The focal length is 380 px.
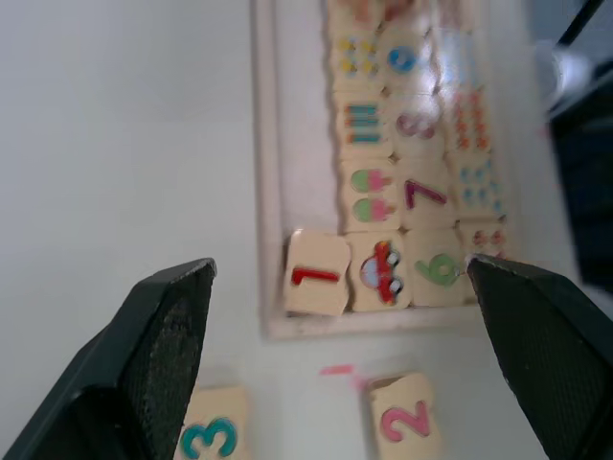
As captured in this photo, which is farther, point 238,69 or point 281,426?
point 238,69

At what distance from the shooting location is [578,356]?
0.202ft

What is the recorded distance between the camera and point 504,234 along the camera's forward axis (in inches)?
7.47

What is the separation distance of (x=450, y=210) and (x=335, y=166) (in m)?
0.06

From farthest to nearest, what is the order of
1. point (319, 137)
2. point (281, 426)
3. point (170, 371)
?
point (319, 137)
point (281, 426)
point (170, 371)

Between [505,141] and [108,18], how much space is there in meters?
0.21

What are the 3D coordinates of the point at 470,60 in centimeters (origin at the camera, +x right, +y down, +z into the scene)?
(9.1, -9.3, 20.7)

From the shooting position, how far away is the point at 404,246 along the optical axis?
0.580ft

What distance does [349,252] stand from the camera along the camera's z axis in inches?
6.71

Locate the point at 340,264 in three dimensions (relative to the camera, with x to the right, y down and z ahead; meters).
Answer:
(0.015, 0.016, 0.169)

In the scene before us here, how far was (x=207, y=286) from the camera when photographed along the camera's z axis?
0.10 metres

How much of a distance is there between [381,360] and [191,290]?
0.11m

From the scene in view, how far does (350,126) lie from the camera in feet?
0.60

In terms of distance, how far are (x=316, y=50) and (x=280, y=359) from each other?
0.493ft

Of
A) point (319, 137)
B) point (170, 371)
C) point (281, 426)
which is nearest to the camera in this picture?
point (170, 371)

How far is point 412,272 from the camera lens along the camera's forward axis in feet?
0.57

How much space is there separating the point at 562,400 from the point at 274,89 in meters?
0.16

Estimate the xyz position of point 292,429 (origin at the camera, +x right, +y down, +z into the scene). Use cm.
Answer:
(-0.6, 8.3, 15.4)

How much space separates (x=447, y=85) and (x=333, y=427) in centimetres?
17.7

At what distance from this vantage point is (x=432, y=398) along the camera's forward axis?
168 mm

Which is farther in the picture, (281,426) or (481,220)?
(481,220)

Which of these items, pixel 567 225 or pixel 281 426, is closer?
pixel 281 426

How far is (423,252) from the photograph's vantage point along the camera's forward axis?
0.18m
